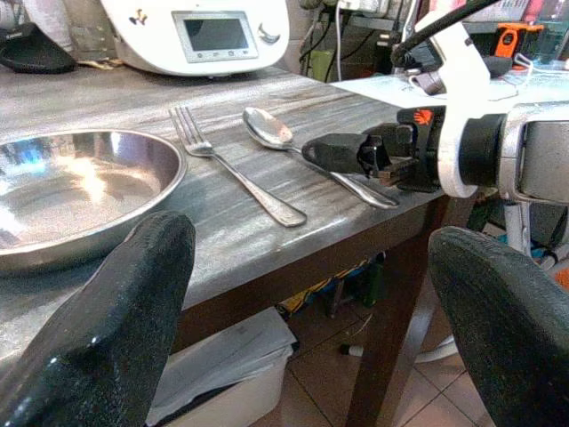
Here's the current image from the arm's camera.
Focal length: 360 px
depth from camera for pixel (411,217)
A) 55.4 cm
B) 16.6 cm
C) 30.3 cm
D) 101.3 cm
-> C
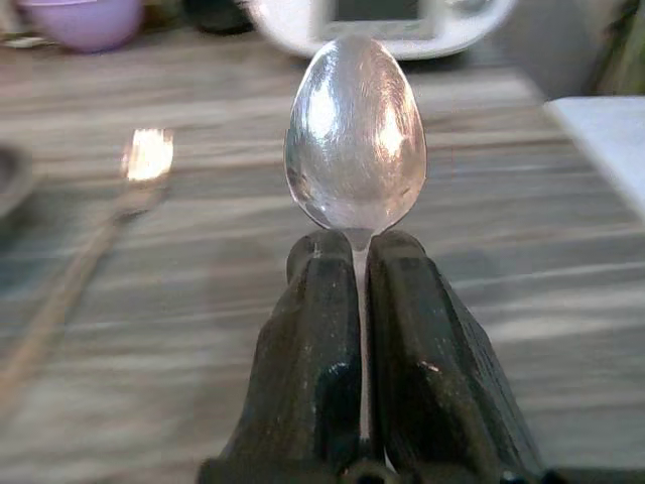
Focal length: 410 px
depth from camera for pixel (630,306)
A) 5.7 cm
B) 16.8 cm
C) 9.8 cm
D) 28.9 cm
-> B
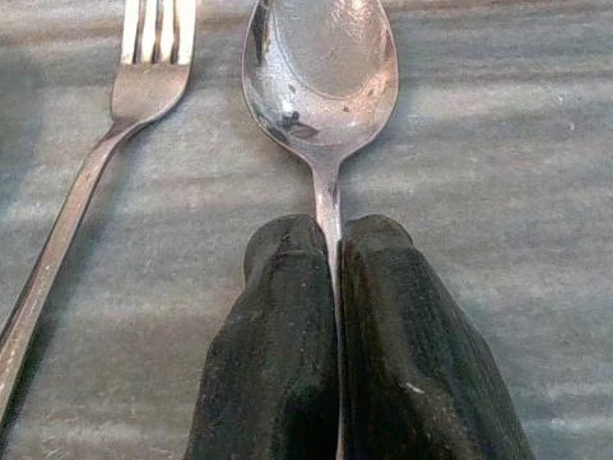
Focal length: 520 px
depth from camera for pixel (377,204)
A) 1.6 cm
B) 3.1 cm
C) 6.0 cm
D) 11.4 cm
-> D
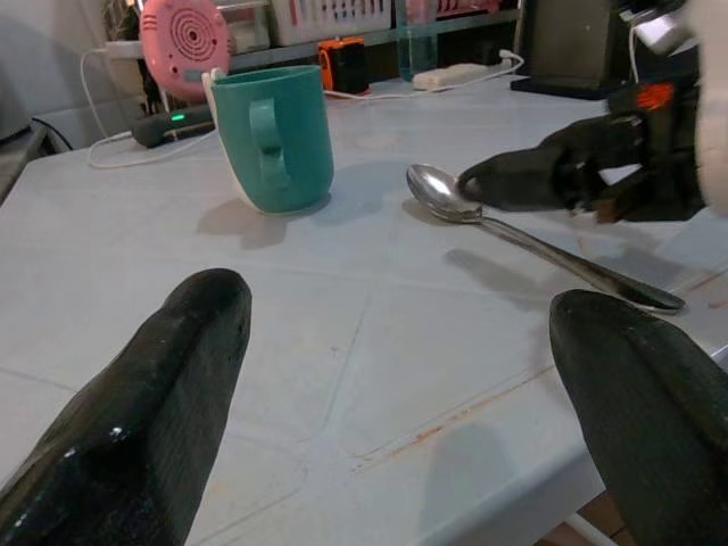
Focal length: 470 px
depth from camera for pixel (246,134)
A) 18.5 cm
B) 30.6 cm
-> B
